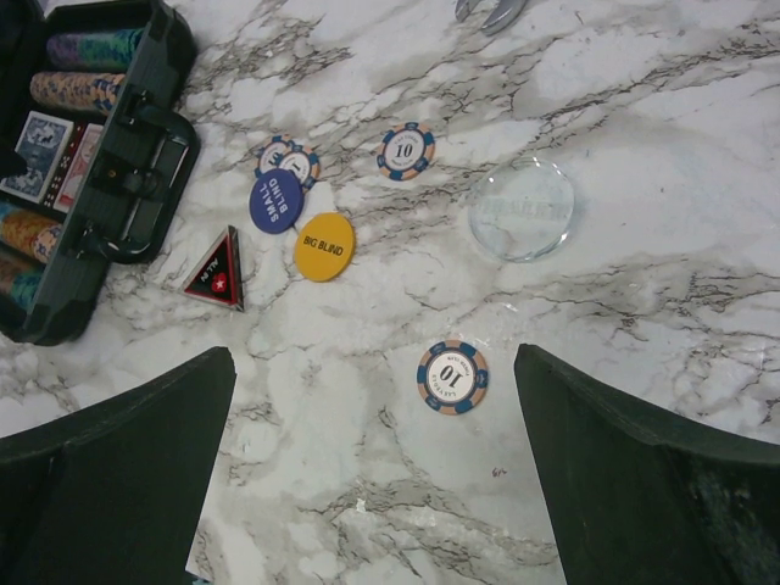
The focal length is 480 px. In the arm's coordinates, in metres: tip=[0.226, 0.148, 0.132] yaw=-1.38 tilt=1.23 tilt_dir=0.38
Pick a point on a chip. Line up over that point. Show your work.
Chip: at (451, 371)
Where the gripper would land: (490, 393)
Error right in the picture ≈ -0.020 m
Error up in the picture ≈ 0.013 m
Picture right, in the arm's axes = (cos(yaw), sin(yaw)) = (cos(-1.38), sin(-1.38)) = (0.190, -0.982)
Picture up, in the arm's axes = (-sin(yaw), cos(yaw)) = (0.982, 0.190)
Move = error right × picture right + error up × picture up = -0.020 × (0.190, -0.982) + 0.013 × (0.982, 0.190) = (0.009, 0.022) m
Goal = tip + move = (0.226, 0.148) + (0.009, 0.022) = (0.235, 0.170) m
Length of the move = √(0.009² + 0.022²) = 0.024 m
Lined up to begin with (within 0.02 m)? 0.024 ≥ 0.02, so no
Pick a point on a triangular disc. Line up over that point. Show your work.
Triangular disc: at (215, 280)
Where the gripper would land: (490, 393)
Error right in the picture ≈ -0.201 m
Error up in the picture ≈ 0.094 m
Picture right, in the arm's axes = (cos(yaw), sin(yaw)) = (cos(-1.38), sin(-1.38)) = (0.190, -0.982)
Picture up, in the arm's axes = (-sin(yaw), cos(yaw)) = (0.982, 0.190)
Move = error right × picture right + error up × picture up = -0.201 × (0.190, -0.982) + 0.094 × (0.982, 0.190) = (0.054, 0.215) m
Goal = tip + move = (0.226, 0.148) + (0.054, 0.215) = (0.280, 0.363) m
Length of the move = √(0.054² + 0.215²) = 0.222 m
Lined up to begin with (within 0.02 m)? 0.222 ≥ 0.02, so no
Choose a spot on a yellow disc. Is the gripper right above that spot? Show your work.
Yellow disc: at (326, 240)
Where the gripper would land: (490, 393)
Error right in the picture ≈ -0.103 m
Error up in the picture ≈ 0.106 m
Picture right, in the arm's axes = (cos(yaw), sin(yaw)) = (cos(-1.38), sin(-1.38)) = (0.190, -0.982)
Picture up, in the arm's axes = (-sin(yaw), cos(yaw)) = (0.982, 0.190)
Move = error right × picture right + error up × picture up = -0.103 × (0.190, -0.982) + 0.106 × (0.982, 0.190) = (0.085, 0.121) m
Goal = tip + move = (0.226, 0.148) + (0.085, 0.121) = (0.311, 0.269) m
Length of the move = √(0.085² + 0.121²) = 0.148 m
Lined up (within 0.02 m)? 0.148 ≥ 0.02, so no
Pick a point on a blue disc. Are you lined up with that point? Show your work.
Blue disc: at (277, 195)
Where the gripper would land: (490, 393)
Error right in the picture ≈ -0.143 m
Error up in the picture ≈ 0.148 m
Picture right, in the arm's axes = (cos(yaw), sin(yaw)) = (cos(-1.38), sin(-1.38)) = (0.190, -0.982)
Picture up, in the arm's axes = (-sin(yaw), cos(yaw)) = (0.982, 0.190)
Move = error right × picture right + error up × picture up = -0.143 × (0.190, -0.982) + 0.148 × (0.982, 0.190) = (0.118, 0.169) m
Goal = tip + move = (0.226, 0.148) + (0.118, 0.169) = (0.344, 0.317) m
Length of the move = √(0.118² + 0.169²) = 0.206 m
Lined up (within 0.02 m)? 0.206 ≥ 0.02, so no
